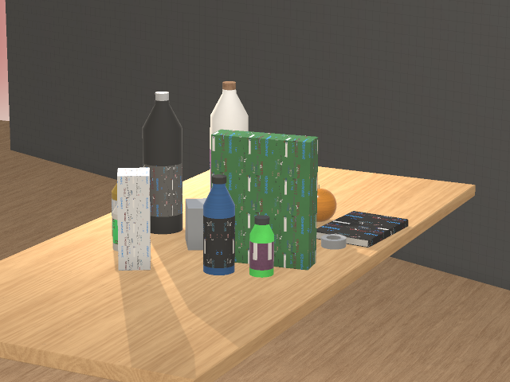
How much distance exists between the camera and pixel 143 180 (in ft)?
9.365

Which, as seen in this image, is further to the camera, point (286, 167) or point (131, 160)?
point (131, 160)

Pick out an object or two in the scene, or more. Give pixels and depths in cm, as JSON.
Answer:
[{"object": "box", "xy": [271, 190], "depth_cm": 289.4}]

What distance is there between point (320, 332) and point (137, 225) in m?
2.392

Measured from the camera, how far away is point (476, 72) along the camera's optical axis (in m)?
5.611

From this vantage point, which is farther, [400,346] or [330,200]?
[400,346]

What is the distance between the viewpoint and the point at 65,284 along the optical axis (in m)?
2.806

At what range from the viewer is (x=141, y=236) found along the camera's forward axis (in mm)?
2883

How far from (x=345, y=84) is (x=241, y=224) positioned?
10.725 ft

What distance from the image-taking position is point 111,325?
257.8 centimetres

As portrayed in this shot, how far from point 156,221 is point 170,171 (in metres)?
0.118

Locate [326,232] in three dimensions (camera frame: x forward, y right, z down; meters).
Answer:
(3.124, 0.156, 0.092)

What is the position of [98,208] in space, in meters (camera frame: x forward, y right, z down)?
(6.844, -0.751, 0.086)

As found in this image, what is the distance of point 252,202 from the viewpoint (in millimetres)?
2914

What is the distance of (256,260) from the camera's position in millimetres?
2854

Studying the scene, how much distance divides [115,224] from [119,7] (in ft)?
14.034

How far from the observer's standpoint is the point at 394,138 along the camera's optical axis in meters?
5.982

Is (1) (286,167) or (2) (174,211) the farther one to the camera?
(2) (174,211)
